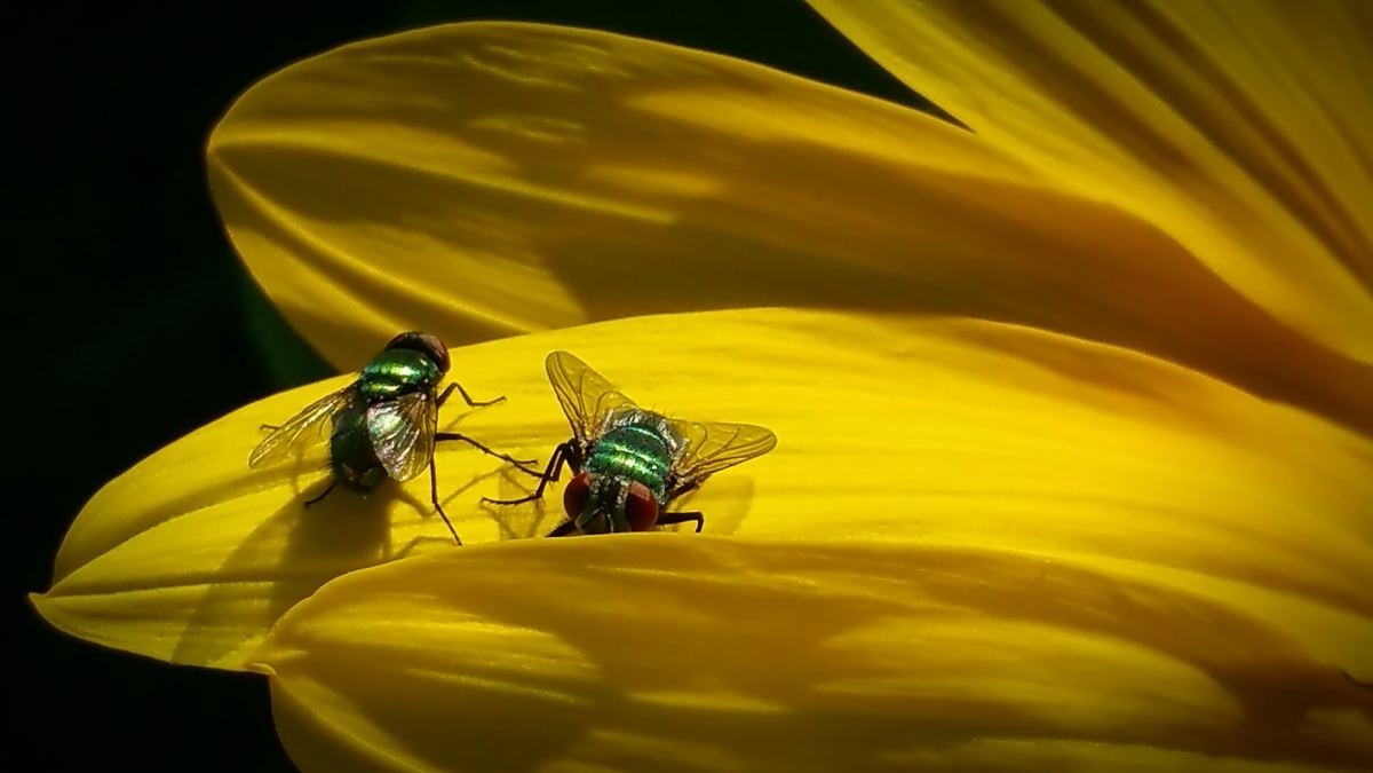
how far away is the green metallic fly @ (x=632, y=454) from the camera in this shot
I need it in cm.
11.9
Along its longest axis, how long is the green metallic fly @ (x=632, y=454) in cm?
1.3
